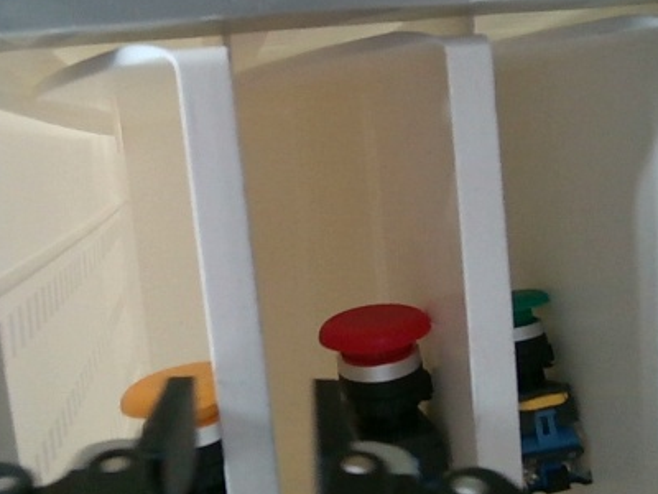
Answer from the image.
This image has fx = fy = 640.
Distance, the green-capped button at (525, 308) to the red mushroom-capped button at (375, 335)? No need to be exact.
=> 9cm
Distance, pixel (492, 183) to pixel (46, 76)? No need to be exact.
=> 13cm
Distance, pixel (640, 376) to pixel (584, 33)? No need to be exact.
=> 11cm
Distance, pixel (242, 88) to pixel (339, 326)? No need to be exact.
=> 9cm
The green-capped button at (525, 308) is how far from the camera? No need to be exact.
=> 27cm
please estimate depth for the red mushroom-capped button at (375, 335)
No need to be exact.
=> 22cm
